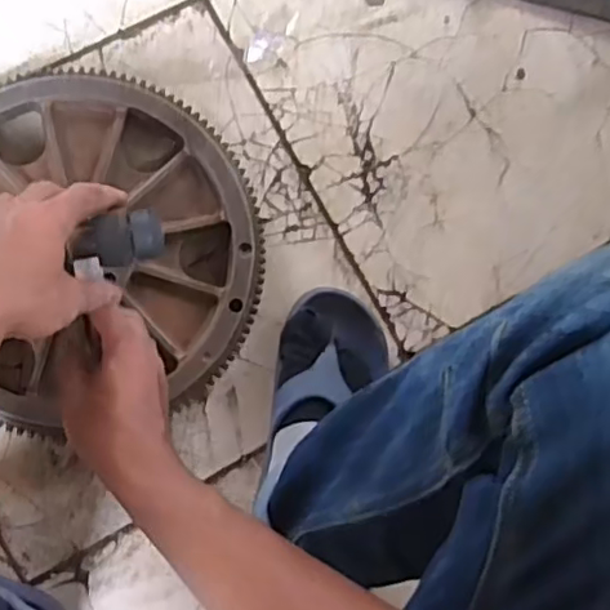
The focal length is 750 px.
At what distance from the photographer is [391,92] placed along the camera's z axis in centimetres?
75.7

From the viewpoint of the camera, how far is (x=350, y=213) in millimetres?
733

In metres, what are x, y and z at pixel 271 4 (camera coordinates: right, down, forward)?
(-0.037, -0.290, 0.734)

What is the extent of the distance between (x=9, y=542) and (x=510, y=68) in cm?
66.2

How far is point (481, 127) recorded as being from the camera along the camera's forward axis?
77.6 cm

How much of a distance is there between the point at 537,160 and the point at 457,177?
87mm

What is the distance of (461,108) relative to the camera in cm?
77.1

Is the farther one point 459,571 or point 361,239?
point 361,239

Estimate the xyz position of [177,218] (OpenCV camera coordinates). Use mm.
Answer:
(-116, -76, 657)

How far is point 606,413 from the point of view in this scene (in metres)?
0.297

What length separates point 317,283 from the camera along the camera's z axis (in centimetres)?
71.5

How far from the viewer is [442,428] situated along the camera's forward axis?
38.4cm

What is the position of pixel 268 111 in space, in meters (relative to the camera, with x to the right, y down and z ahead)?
(-0.039, -0.185, 0.726)

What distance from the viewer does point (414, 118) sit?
0.758m

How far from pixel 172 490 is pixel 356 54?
0.510 m

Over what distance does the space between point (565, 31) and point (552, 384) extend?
0.596 m

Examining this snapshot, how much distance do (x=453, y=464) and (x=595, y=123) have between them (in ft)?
1.828

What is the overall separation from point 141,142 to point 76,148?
6.5 centimetres

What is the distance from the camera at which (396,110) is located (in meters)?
0.756
